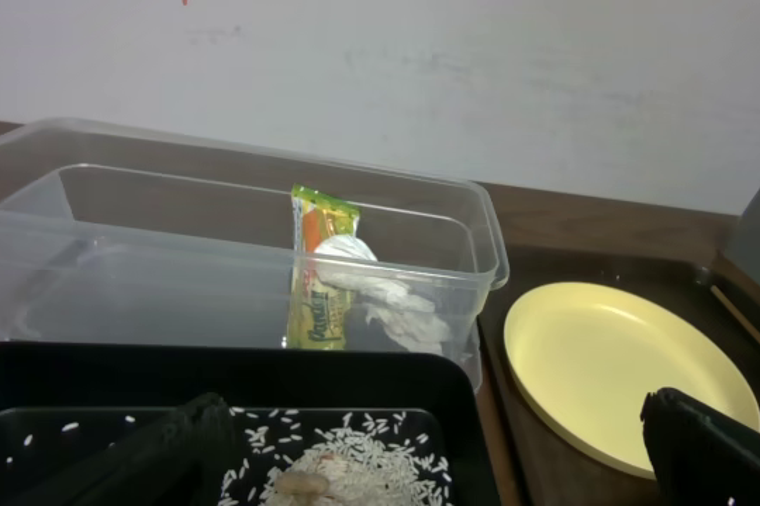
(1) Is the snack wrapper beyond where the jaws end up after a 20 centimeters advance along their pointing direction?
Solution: Yep.
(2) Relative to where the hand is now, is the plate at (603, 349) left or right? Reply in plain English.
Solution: To center on the plate, the arm must translate right.
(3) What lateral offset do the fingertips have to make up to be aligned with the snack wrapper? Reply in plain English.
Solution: Measured sideways from the fingers, the position of the snack wrapper is 8.1 centimeters to the left.
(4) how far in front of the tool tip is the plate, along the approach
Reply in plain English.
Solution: Along the tool axis, the plate sits beyond the tool tip by 22.6 centimeters.
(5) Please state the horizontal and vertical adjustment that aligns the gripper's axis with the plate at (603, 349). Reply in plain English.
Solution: The alignment correction needed for the plate at (603, 349) in the end effector's frame is 13.6 centimeters to the right and 15.9 centimeters down.
